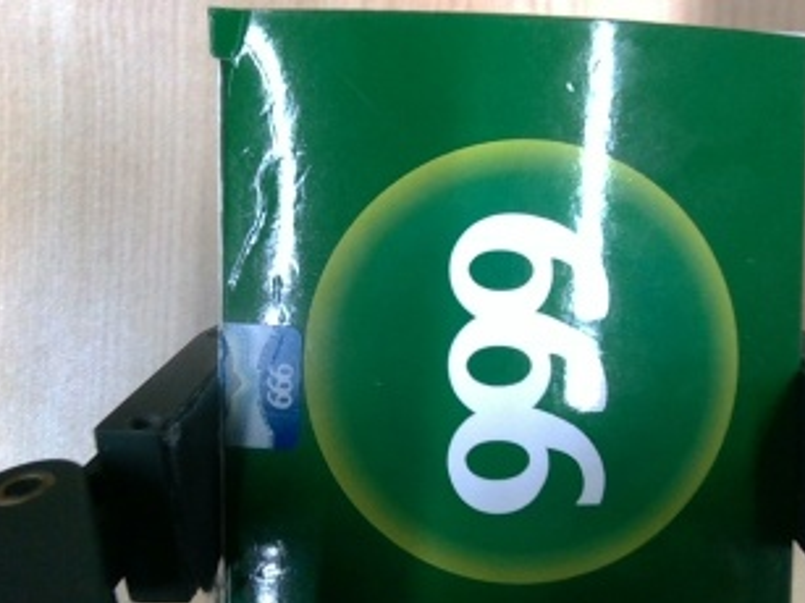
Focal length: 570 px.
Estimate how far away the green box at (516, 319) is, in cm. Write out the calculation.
Real span ≈ 7.8 cm
Opposite edges: (225, 318), (799, 321)
Apparent span = √((799 - 225)² + (321 - 318)²) = 574 px
Distance = focal length · real span / apparent span = 570 · 7.8 / 574 = 7.7 cm
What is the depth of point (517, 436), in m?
0.08
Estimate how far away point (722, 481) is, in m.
0.08
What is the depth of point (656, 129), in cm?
7.5
